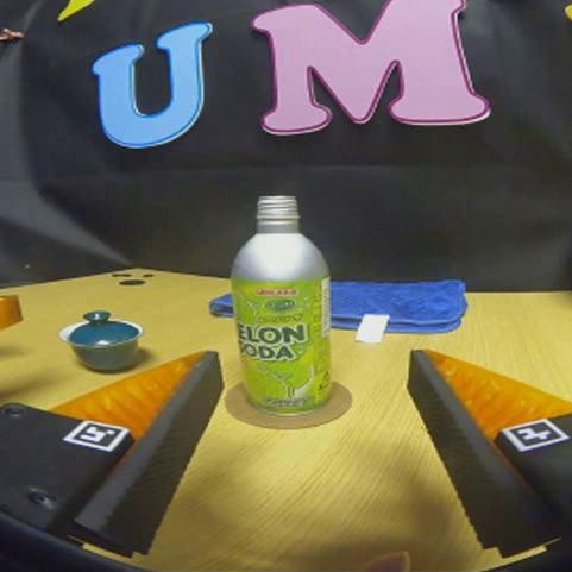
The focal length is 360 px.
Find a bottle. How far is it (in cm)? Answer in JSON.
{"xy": [280, 276], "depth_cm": 22.2}
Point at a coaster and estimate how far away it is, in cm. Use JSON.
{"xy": [237, 403], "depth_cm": 25.6}
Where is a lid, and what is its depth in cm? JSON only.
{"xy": [105, 332], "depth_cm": 30.8}
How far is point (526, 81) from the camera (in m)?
0.43
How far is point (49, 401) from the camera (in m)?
0.21
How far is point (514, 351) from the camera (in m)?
0.32
